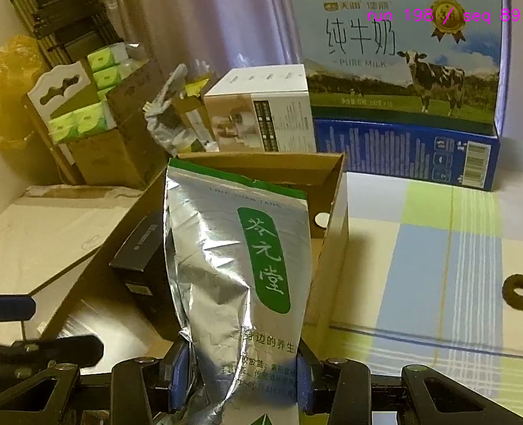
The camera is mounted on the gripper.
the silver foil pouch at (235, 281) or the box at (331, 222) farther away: the box
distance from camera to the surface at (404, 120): 47.8 centimetres
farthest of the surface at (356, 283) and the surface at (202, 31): the surface at (202, 31)
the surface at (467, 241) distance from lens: 41.9 centimetres
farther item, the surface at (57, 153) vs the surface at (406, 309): the surface at (57, 153)
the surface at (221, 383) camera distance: 10.8 centimetres
